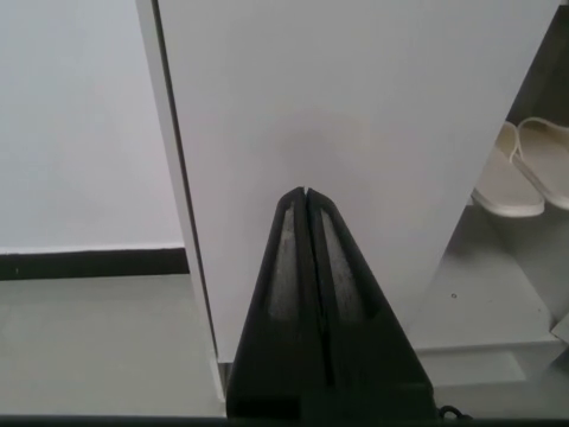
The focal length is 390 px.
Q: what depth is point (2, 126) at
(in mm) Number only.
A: 584
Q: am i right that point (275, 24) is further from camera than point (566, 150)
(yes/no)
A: No.
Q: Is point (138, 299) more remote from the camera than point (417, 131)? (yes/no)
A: Yes.
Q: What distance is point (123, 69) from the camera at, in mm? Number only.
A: 544
